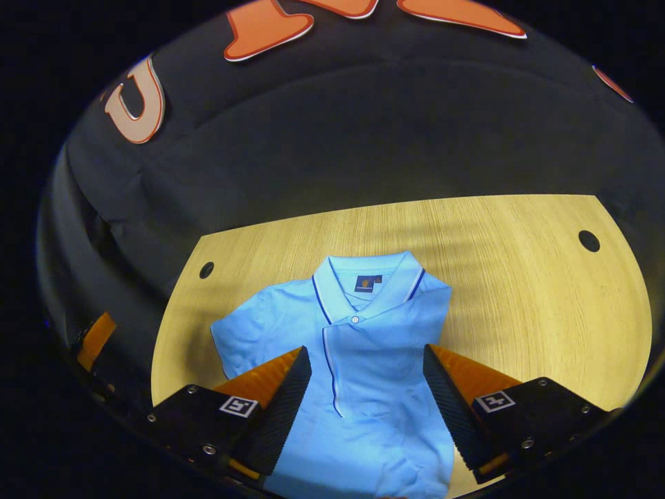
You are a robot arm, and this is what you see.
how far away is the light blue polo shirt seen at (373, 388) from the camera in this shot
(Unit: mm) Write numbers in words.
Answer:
two hundred eighteen millimetres
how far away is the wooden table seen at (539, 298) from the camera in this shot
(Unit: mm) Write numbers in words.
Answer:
two hundred one millimetres
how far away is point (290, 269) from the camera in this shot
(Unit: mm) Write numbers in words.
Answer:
four hundred eight millimetres
